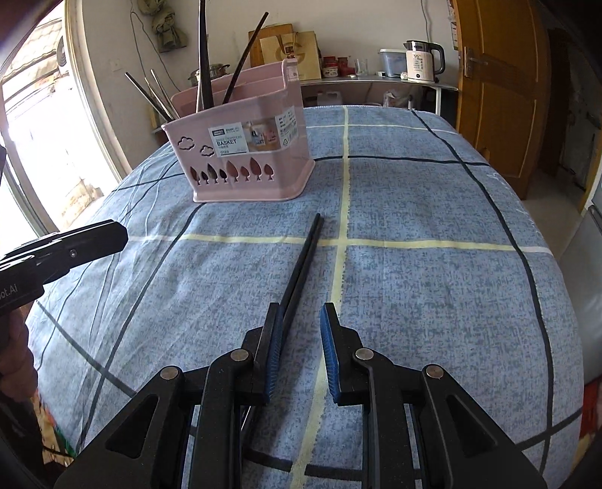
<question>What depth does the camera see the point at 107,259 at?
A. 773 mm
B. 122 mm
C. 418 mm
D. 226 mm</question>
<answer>D</answer>
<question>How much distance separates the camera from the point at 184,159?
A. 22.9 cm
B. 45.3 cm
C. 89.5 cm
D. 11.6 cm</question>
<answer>A</answer>
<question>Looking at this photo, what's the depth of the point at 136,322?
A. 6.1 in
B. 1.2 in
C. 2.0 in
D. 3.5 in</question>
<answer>A</answer>
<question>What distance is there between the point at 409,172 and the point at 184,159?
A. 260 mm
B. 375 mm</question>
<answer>A</answer>
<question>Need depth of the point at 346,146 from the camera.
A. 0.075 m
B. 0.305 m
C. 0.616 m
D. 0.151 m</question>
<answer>B</answer>
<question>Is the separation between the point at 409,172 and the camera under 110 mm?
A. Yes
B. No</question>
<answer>B</answer>
